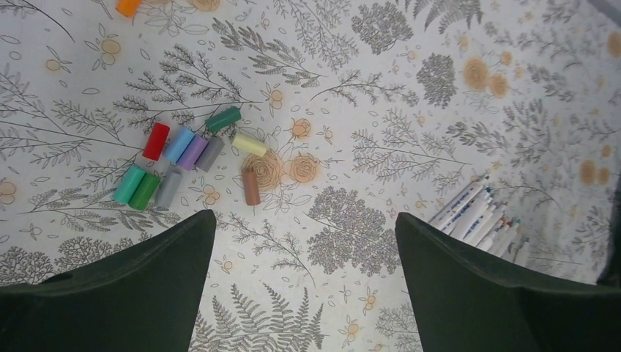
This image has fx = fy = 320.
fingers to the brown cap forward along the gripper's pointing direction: 4 inches.
